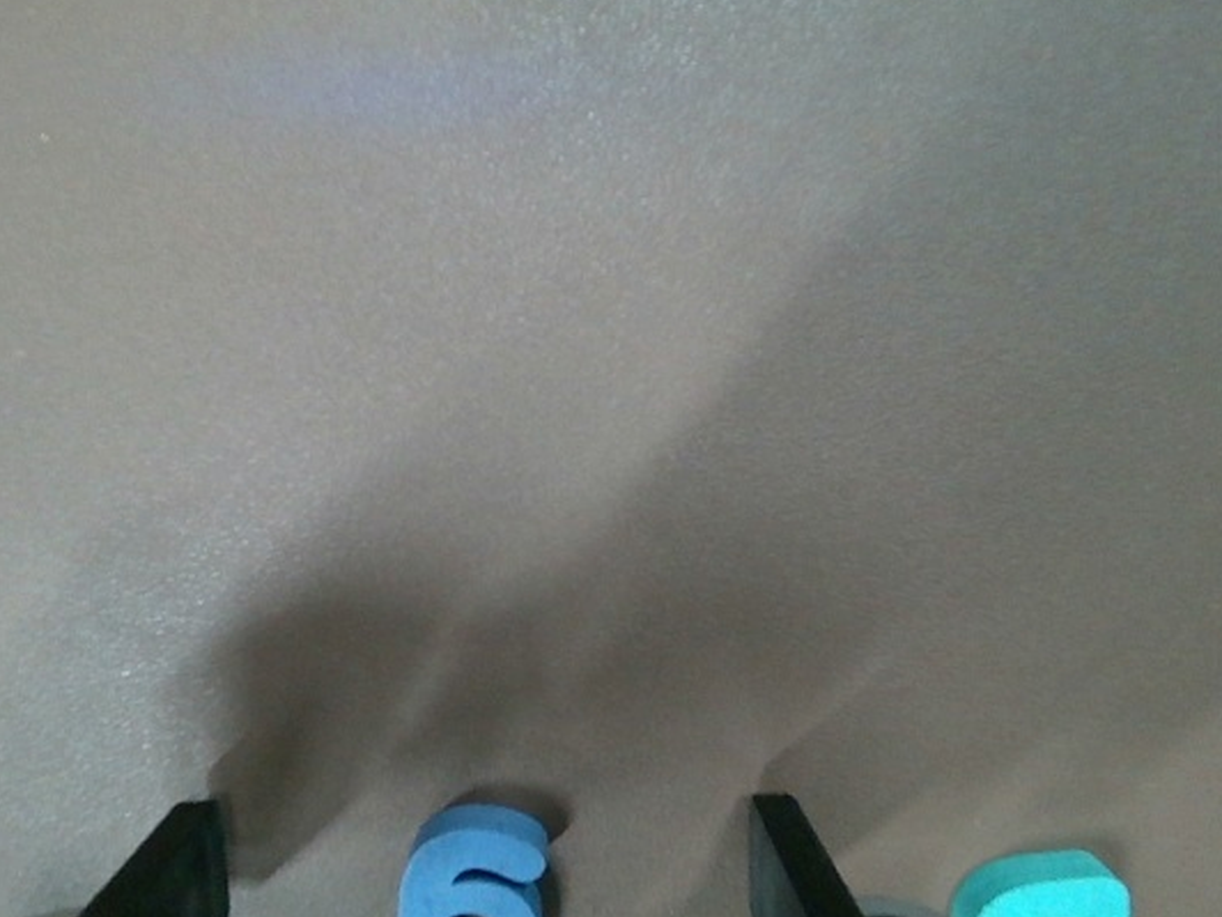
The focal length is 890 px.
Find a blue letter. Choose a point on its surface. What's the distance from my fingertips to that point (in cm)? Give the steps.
Where the fingertips would meet: pixel (488, 810), depth: about 16.4 cm
Blue letter: pixel (472, 904), depth: about 14.2 cm
Forward = object depth - fingertip depth = 14.2 - 16.4 = -2.2 cm
Right of the fingertips: about -0.1 cm
Down from the fingertips: about 0.7 cm
Distance = sqrt(forward^2 + right^2 + down^2) = sqrt((-2.2)^2 + (-0.1)^2 + 0.7^2) = 2.3 cm
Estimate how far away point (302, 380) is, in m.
0.138
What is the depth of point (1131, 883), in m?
0.149
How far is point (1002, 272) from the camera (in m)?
0.133
